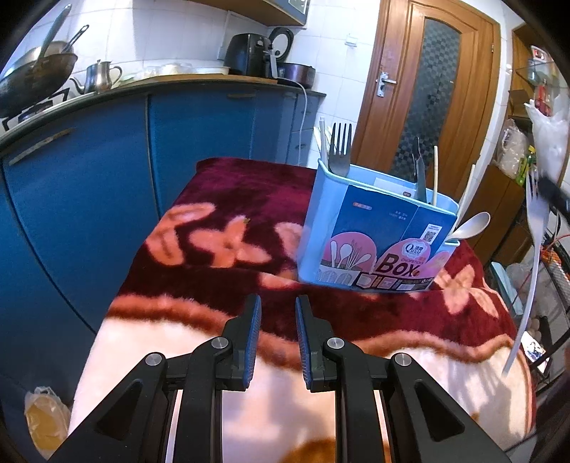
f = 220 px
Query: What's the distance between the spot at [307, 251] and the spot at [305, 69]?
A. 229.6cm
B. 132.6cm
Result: B
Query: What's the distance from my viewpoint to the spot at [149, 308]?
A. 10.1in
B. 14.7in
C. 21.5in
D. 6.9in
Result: D
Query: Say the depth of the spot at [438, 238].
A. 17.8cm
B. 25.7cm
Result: A
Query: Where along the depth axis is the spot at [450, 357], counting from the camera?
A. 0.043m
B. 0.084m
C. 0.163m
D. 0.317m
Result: C
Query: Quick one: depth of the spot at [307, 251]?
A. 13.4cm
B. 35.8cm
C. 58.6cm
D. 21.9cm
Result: D
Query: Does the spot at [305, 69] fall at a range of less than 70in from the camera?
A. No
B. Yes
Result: B
